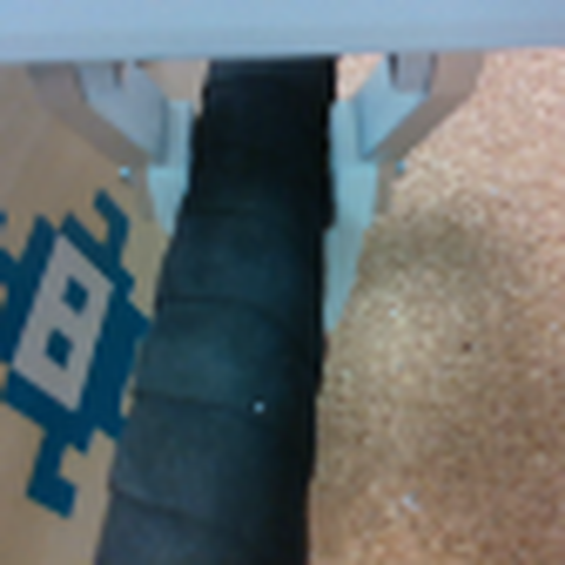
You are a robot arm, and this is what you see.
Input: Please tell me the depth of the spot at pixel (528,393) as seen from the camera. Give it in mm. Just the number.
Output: 251
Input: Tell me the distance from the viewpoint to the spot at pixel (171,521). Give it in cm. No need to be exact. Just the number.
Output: 11
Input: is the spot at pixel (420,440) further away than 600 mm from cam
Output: no
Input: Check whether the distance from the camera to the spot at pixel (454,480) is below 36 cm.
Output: yes
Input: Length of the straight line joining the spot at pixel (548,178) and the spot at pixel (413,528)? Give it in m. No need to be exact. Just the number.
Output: 0.16
